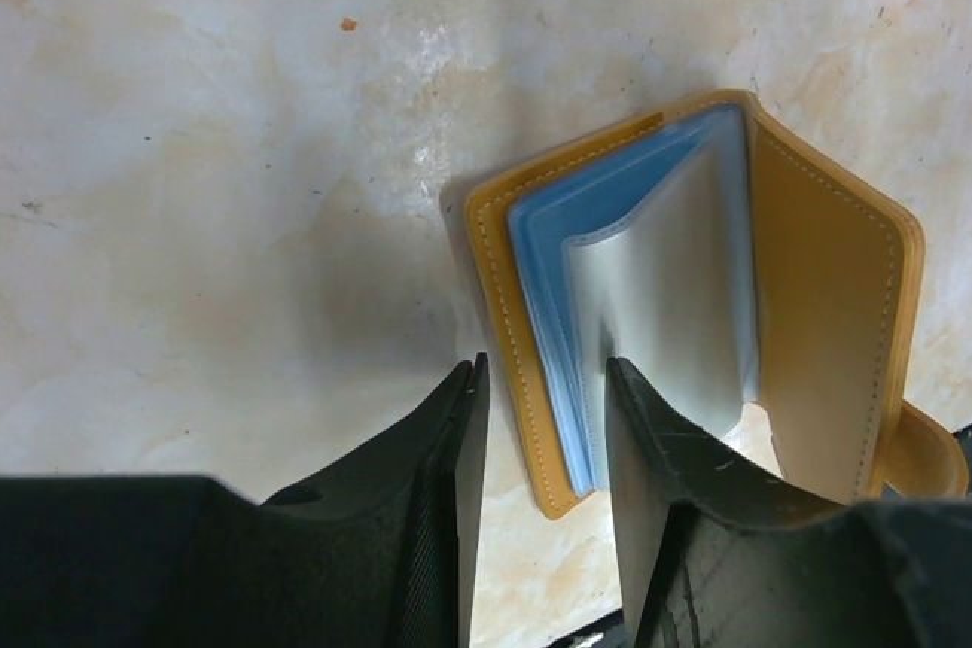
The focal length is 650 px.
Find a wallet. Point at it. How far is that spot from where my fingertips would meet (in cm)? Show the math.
Where the fingertips would meet: pixel (544, 374), depth ≈ 14.9 cm
Wallet: pixel (689, 252), depth ≈ 16.4 cm
Forward = object depth − fingertip depth = 16.4 − 14.9 = 1.5 cm
Right of the fingertips ≈ 3.7 cm
Down from the fingertips ≈ -2.9 cm
Straight-line distance = √(forward² + right² + down²) = √(1.5² + 3.7² + (-2.9)²) = 4.9 cm
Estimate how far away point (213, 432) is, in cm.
12.8
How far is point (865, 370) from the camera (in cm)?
14.2
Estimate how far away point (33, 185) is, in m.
0.099
